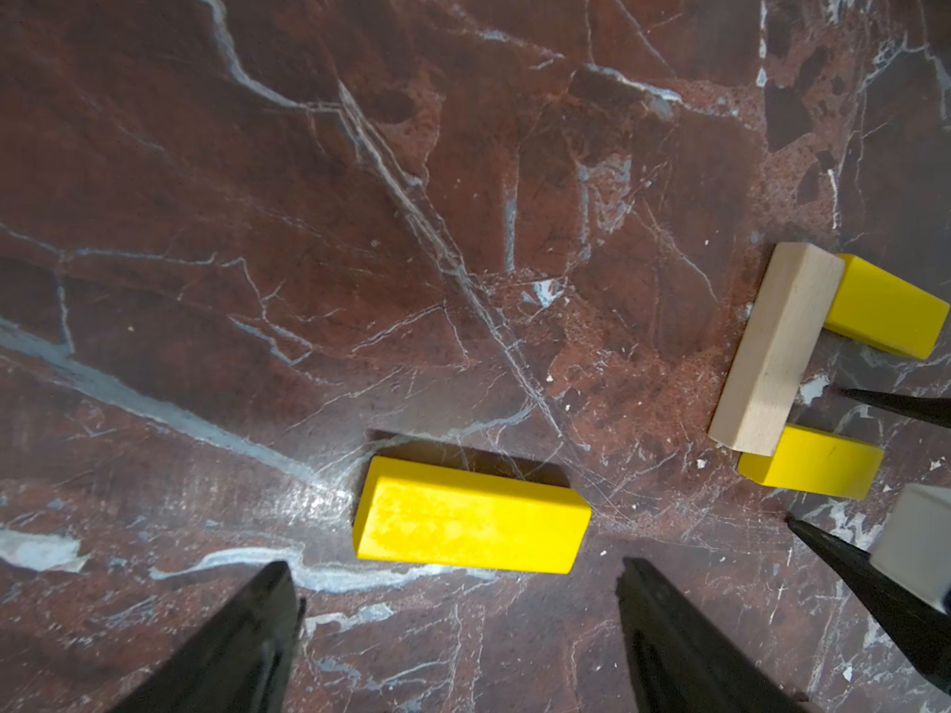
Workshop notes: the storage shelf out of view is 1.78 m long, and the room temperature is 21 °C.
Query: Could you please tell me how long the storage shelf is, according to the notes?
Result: The storage shelf is 1.78 m long.
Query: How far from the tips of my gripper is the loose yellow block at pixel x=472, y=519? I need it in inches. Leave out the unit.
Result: 2.0
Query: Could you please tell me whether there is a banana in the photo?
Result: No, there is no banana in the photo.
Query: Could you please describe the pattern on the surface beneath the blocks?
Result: Pale, marble-like veins
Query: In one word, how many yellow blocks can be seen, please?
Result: Three
